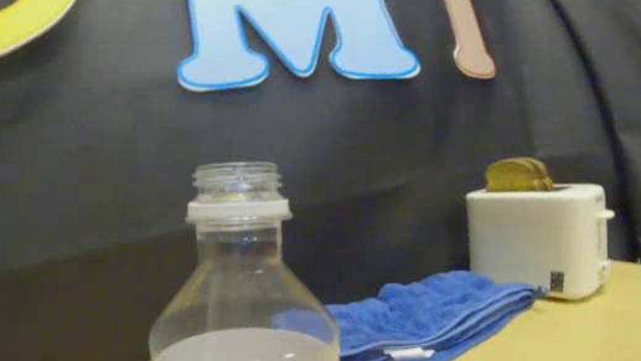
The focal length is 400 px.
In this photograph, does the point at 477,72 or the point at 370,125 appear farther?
the point at 477,72

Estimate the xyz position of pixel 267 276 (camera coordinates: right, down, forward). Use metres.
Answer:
(-0.014, 0.030, 0.106)

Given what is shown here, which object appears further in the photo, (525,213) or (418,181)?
(418,181)

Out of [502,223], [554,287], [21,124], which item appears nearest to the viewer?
[21,124]

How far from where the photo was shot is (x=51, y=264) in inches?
16.04

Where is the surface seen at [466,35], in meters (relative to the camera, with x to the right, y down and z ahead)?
(0.329, -0.362, 0.772)

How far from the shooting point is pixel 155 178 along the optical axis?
0.481 meters

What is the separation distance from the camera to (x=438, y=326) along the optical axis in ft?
1.417

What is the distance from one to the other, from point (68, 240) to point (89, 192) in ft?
0.247

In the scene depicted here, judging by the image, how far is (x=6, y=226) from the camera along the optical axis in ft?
1.272

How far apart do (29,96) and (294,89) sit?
1.247 ft

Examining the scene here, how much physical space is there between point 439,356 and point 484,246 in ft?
0.980

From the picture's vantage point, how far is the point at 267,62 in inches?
22.30

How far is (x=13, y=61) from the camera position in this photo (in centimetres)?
41.4

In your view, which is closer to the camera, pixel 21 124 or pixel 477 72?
pixel 21 124

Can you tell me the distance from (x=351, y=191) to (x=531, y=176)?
0.298 m

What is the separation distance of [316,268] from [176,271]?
0.201m

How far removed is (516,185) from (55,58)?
28.74 inches

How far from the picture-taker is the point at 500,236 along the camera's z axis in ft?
1.990

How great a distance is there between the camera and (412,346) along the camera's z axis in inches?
15.39

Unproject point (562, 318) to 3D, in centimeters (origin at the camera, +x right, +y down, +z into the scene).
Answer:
(35.1, 19.3, 45.0)

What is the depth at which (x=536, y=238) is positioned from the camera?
0.548 metres

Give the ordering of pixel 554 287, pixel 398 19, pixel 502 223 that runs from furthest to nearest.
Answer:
pixel 398 19 > pixel 502 223 > pixel 554 287
